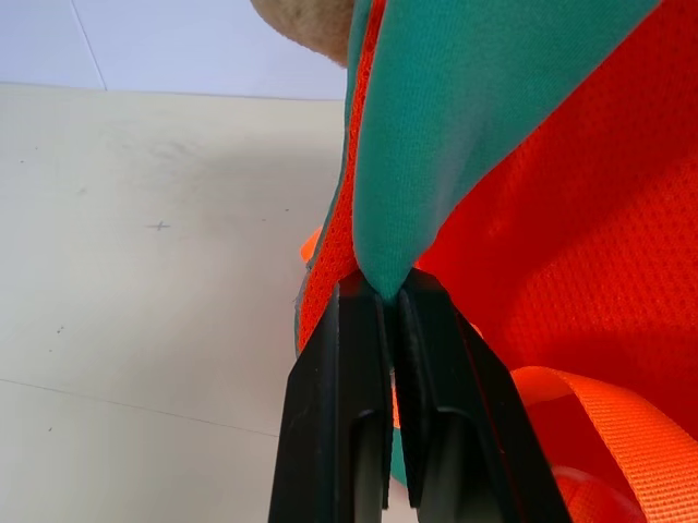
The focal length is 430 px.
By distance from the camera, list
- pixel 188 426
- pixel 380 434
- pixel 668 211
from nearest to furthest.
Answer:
pixel 380 434 → pixel 668 211 → pixel 188 426

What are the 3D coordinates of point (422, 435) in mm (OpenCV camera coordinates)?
(12, 26, 64)

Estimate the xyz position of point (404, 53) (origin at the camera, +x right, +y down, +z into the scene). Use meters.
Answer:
(0.009, -0.032, 0.067)

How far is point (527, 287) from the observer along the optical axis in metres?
0.151

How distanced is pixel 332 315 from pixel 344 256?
0.021 meters

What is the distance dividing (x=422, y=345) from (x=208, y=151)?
0.365 meters

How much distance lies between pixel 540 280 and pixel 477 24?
10.5cm

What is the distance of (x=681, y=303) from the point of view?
0.116 metres

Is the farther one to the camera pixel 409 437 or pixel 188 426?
pixel 188 426

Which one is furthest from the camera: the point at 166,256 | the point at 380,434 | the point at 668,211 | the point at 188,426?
the point at 166,256

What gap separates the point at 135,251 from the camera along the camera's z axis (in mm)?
294

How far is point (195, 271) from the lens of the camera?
276 mm

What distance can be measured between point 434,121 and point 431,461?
0.175 ft

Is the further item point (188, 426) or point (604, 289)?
point (188, 426)

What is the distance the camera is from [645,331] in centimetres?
12.6

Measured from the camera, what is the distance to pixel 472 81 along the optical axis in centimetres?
6.9

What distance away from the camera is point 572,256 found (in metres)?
0.138

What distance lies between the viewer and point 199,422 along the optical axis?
19.8 centimetres

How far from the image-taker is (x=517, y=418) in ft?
0.199

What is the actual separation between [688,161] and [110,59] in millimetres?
488

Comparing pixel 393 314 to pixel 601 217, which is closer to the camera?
pixel 393 314

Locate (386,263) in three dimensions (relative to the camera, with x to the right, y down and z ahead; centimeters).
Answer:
(0.8, 0.0, 8.1)

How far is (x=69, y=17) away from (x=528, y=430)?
522 millimetres
